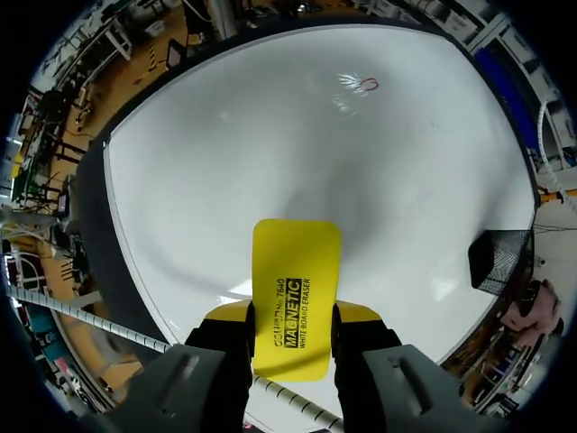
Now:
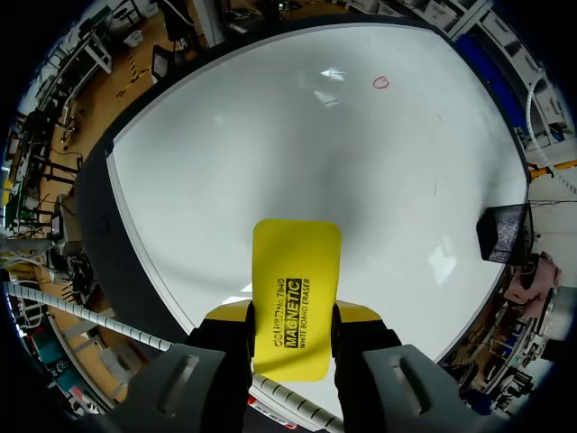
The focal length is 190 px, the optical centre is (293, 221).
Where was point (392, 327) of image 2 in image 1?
hidden
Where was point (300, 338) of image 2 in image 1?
moved
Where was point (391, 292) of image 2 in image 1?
hidden
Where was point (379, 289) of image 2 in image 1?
hidden
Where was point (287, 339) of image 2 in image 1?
moved
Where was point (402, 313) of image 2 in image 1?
hidden
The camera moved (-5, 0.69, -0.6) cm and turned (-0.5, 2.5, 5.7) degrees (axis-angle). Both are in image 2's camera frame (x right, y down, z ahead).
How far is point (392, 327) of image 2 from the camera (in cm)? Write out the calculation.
Match in image 1: hidden, so can't triangulate
Estimated depth ≈ 18.1 cm
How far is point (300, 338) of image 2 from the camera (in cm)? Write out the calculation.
Match in image 1: it moved, so can't triangulate
Estimated depth ≈ 8.6 cm
